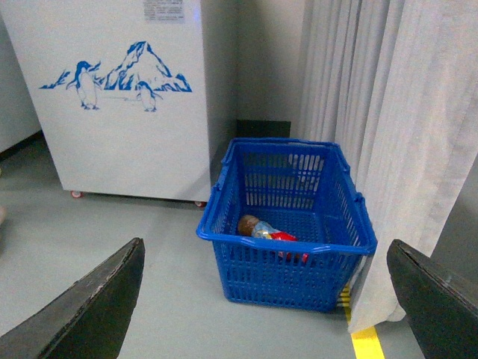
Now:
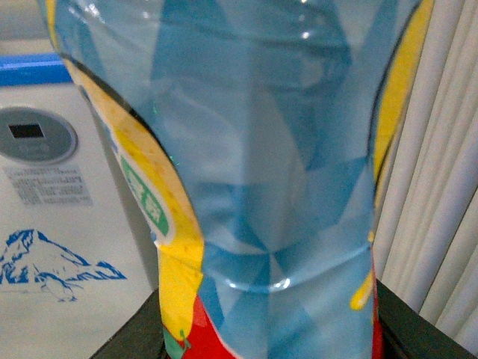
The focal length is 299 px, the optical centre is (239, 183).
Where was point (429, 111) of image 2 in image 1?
out of view
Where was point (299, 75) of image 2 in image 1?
out of view
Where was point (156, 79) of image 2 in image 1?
out of view
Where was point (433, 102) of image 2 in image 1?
out of view
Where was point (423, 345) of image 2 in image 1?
on the gripper
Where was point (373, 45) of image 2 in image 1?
out of view
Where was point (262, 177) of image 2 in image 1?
out of view
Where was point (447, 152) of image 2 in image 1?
out of view
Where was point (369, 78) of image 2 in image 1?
out of view
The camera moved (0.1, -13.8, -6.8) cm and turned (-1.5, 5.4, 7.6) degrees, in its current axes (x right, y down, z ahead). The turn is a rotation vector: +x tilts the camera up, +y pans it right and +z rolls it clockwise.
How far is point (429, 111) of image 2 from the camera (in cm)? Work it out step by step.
Same point in image 1: out of view, so can't triangulate
Depth by eye: about 41.8 cm
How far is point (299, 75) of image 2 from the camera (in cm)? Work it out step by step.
Same point in image 1: out of view, so can't triangulate
Depth by eye: about 5.7 cm
